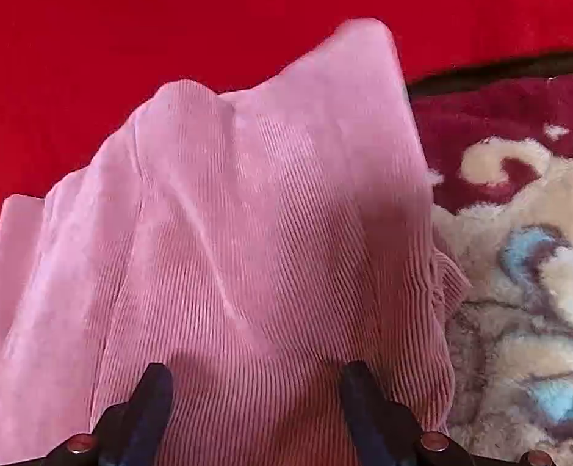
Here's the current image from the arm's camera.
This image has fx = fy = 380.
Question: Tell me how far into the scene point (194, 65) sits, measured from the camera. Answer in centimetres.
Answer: 26.7 cm

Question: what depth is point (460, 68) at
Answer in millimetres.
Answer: 224 mm

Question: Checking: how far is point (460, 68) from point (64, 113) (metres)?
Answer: 0.342 m

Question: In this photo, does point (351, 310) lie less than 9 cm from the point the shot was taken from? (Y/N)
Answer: N

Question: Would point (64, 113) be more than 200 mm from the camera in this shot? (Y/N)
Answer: Y

